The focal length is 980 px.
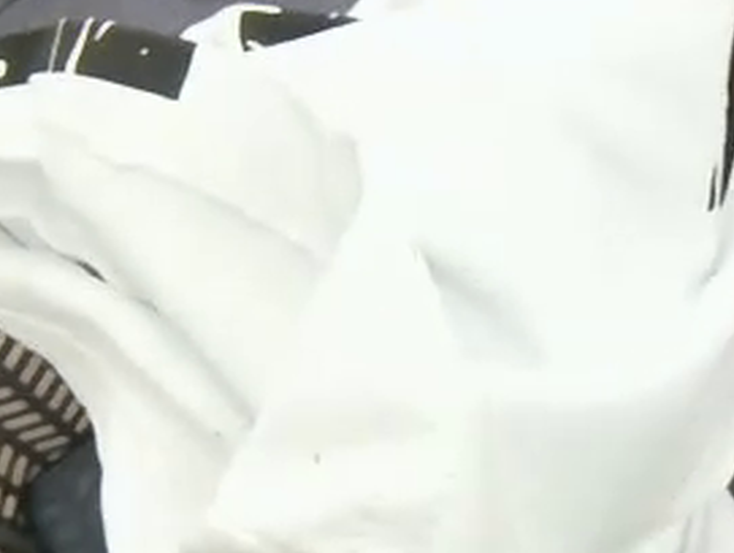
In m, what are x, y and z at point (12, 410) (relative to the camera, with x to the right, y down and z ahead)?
(-0.126, 0.045, 0.332)

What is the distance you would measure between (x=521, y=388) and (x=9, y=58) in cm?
11.7

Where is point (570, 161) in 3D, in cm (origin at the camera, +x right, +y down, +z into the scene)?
(2.3, -1.3, 11.1)

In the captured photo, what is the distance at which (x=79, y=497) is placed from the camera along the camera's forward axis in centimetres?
36.8

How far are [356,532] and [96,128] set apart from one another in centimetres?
7.6

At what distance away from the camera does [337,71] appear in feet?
0.38

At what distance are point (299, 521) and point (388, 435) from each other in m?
0.01

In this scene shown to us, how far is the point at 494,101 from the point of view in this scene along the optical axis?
0.361ft

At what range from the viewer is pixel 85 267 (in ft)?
0.51

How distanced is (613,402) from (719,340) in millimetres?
19

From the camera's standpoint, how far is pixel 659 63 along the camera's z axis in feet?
0.37

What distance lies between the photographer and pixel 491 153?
10.9 centimetres

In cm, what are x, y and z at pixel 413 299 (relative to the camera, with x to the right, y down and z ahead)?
(0.5, 0.2, 9.9)

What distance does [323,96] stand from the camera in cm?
11.5

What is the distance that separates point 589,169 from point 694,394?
0.03 metres

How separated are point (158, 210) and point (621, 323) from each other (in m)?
0.06

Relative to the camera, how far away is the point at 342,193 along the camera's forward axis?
0.371ft

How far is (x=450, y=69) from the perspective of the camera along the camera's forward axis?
11.2 cm
